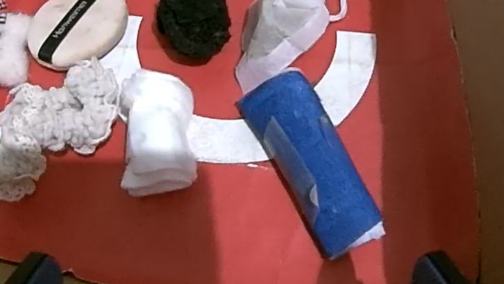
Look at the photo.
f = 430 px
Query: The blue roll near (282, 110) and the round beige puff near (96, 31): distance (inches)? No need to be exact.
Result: About 4 in
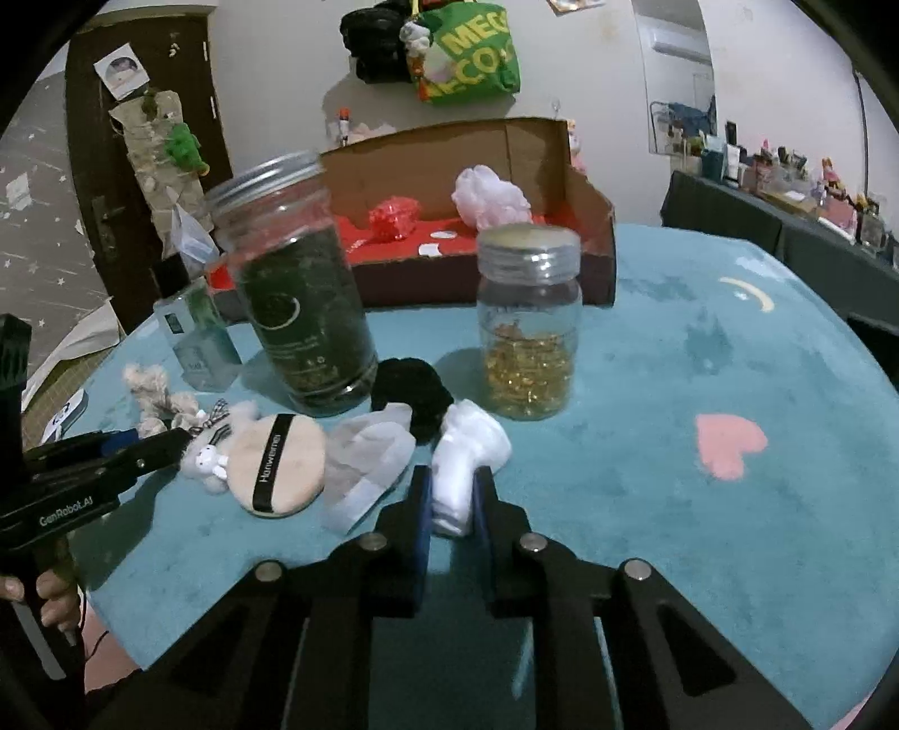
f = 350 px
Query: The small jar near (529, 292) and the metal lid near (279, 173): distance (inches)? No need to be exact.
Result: About 4 in
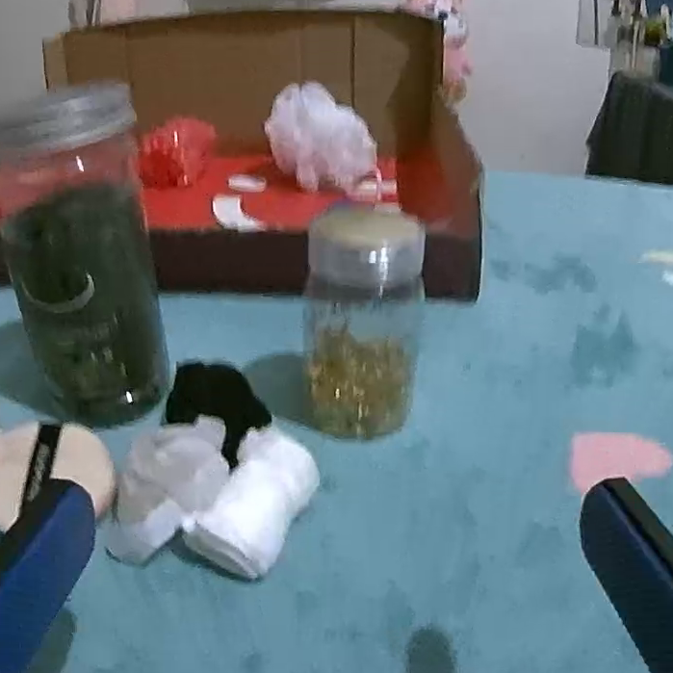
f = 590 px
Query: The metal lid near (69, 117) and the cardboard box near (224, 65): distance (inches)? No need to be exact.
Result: About 14 in
